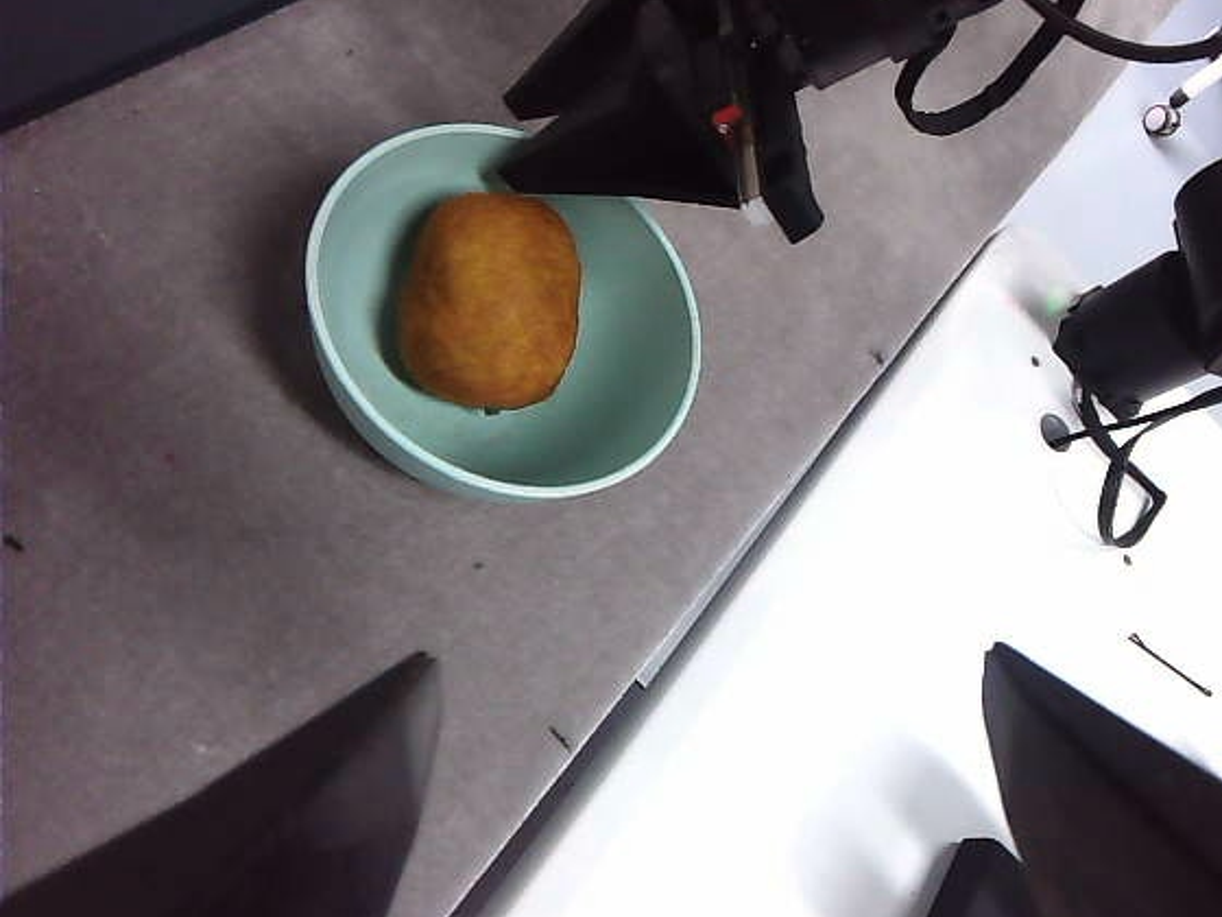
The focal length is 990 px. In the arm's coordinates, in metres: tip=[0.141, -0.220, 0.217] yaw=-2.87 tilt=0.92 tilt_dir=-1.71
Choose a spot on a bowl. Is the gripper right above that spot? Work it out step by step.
Bowl: at (633, 383)
Going straight down, the gripper lands at: (397, 822)
Offset right in the image ≈ 0.053 m
Offset up in the image ≈ 0.137 m
Image right, in the arm's axes = (cos(yaw), sin(yaw)) = (cos(-2.87), sin(-2.87)) = (-0.963, -0.268)
Image up, in the arm's axes = (-sin(yaw), cos(yaw)) = (0.268, -0.963)
Move = offset right × image right + offset up × image up = 0.053 × (-0.963, -0.268) + 0.137 × (0.268, -0.963) = (-0.014, -0.146) m
New position = tip + move = (0.141, -0.220) + (-0.014, -0.146) = (0.127, -0.366) m
Length of the move = √((-0.014)² + (-0.146)²) = 0.147 m
Lined up (within 0.02 m)? 0.147 ≥ 0.02, so no
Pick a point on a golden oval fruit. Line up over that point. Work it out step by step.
Golden oval fruit: at (489, 302)
Going straight down, the gripper lands at: (397, 822)
Offset right in the image ≈ -0.003 m
Offset up in the image ≈ 0.139 m
Image right, in the arm's axes = (cos(yaw), sin(yaw)) = (cos(-2.87), sin(-2.87)) = (-0.963, -0.268)
Image up, in the arm's axes = (-sin(yaw), cos(yaw)) = (0.268, -0.963)
Move = offset right × image right + offset up × image up = -0.003 × (-0.963, -0.268) + 0.139 × (0.268, -0.963) = (0.040, -0.133) m
New position = tip + move = (0.141, -0.220) + (0.040, -0.133) = (0.181, -0.353) m
Length of the move = √(0.040² + (-0.133)²) = 0.139 m
Lined up before moving (within 0.02 m)? 0.139 ≥ 0.02, so no
